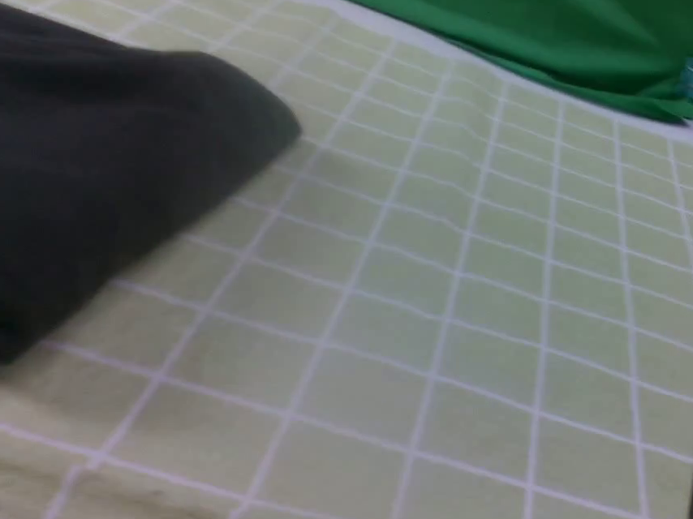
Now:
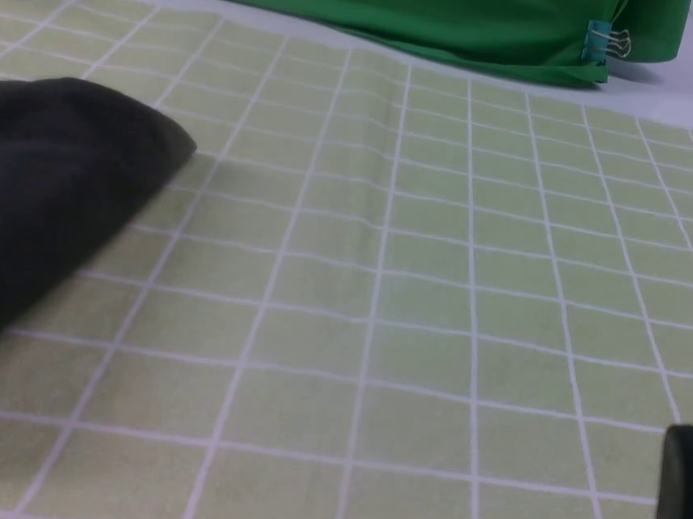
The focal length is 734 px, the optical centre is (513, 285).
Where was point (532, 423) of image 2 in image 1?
[591, 442]
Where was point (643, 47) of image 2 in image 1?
out of view
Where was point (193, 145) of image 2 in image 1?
[299, 129]
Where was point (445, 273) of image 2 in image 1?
[520, 284]
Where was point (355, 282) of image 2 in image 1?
[434, 281]
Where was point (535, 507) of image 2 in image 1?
out of view
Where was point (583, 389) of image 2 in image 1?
[644, 417]
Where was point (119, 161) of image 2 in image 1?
[232, 137]
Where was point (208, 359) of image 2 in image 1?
[292, 334]
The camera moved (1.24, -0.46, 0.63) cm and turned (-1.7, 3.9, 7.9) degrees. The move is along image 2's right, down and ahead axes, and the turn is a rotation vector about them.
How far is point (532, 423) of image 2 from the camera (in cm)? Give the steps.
Same point in image 1: (591, 442)
Lens distortion: small
Corrected for the turn = (591, 442) rotated by (1.7, -3.9, -7.9) degrees = (560, 410)
Shift in x = 560 - 532 = 28 px
Pixels from centre = 560 - 513 = 47 px
Depth = (focal length * move right - pixels from centre * move ahead) / shift = (734 * 1.24 - 47 * 0.63) / 28 = (910.16 - 29.61) / 28 = 880.55 / 28 = 31.4 cm
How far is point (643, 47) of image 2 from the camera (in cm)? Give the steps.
Same point in image 1: out of view, so can't triangulate
Estimated depth ≈ 70.6 cm
